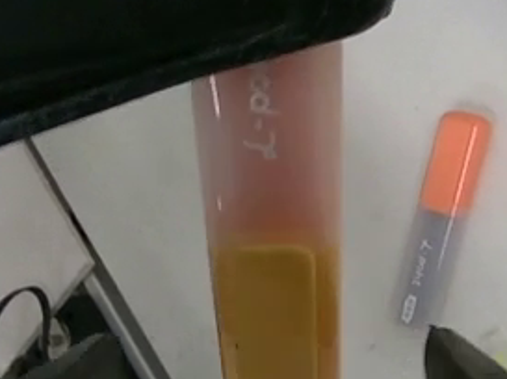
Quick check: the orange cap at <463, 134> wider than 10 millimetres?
Yes.

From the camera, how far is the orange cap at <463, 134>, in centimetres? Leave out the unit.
31.9

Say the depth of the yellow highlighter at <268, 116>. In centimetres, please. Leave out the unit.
11.7

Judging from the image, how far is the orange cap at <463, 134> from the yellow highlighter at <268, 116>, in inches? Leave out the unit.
8.6

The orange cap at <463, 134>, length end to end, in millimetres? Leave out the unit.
46

